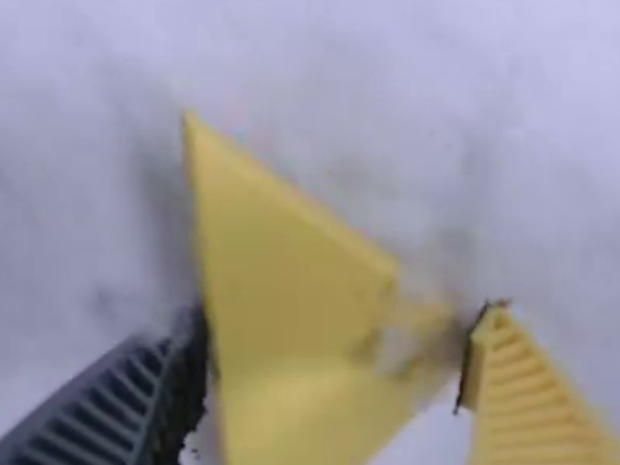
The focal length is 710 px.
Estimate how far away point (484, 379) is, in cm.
10.6
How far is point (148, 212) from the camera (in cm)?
12.3
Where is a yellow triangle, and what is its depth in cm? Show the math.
Location: (299, 289)
Edges: (213, 344), (381, 322)
Apparent span = √((381 − 213)² + (344 − 322)²) = 169 px
Physical span ≈ 3.0 cm
Distance = focal length × physical span ÷ apparent span = 710 × 3.0 ÷ 169 = 12.6 cm
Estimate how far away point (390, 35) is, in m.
0.110
